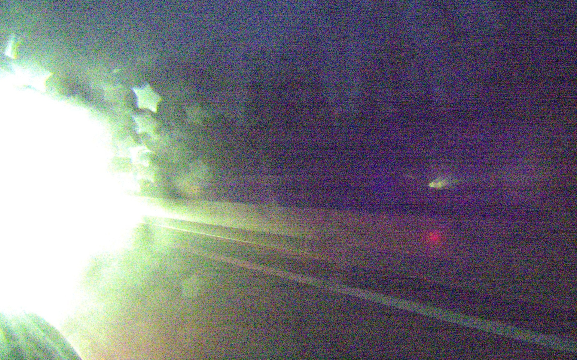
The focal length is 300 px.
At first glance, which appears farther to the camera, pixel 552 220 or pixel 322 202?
pixel 322 202

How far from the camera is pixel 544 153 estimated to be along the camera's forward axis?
84.3ft

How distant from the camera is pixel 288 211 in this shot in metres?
6.32

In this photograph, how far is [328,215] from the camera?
5671mm

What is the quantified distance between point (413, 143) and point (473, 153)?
5589 millimetres

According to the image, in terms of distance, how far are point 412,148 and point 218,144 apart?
1308 inches

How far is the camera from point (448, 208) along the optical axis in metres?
5.86

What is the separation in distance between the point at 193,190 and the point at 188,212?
1980mm

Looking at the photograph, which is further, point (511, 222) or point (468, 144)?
point (468, 144)

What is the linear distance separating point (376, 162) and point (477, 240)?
32.7 m

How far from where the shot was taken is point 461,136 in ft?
102

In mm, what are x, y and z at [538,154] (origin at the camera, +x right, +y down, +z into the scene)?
(22084, -2040, 25987)

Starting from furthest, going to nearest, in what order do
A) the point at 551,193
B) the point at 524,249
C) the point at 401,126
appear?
the point at 401,126 > the point at 551,193 > the point at 524,249

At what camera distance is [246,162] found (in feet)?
175

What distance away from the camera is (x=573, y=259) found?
11.5 feet

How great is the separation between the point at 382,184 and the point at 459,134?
2917 cm

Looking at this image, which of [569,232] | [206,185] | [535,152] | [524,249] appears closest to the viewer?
[569,232]

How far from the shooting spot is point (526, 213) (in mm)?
4396

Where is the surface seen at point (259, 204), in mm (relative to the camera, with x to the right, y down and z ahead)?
(-567, 583, 7032)

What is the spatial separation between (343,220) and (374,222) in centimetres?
58

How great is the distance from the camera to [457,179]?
589cm

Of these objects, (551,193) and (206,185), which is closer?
(551,193)

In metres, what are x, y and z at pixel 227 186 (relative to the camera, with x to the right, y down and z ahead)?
(-1.86, 0.24, 9.87)
